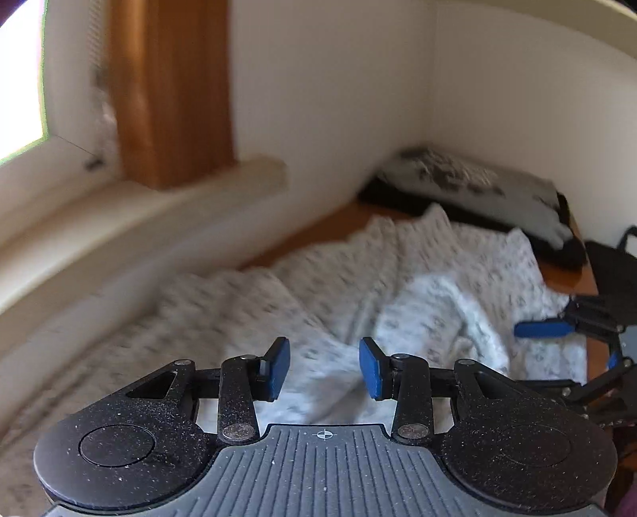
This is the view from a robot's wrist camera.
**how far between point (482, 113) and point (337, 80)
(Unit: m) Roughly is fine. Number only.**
0.43

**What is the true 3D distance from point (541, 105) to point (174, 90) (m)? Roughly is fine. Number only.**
0.70

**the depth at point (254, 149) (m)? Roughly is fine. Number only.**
0.26

